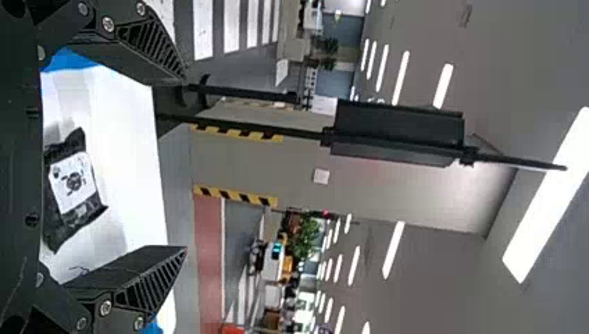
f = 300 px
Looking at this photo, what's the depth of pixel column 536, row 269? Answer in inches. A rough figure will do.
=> About 80 inches.
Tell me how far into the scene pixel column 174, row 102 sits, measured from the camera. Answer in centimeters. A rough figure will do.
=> Depth: 226 centimeters.
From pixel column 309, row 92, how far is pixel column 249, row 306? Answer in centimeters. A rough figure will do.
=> I'd say 857 centimeters.
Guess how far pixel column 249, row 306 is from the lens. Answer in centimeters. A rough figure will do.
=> About 723 centimeters.
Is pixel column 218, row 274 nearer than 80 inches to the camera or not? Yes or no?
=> no
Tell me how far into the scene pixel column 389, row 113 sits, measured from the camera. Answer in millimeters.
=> Looks like 1671 millimeters.
